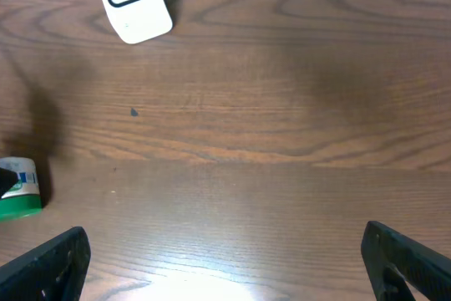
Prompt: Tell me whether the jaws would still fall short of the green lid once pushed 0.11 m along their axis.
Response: yes

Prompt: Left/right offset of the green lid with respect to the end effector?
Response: 0.288 m left

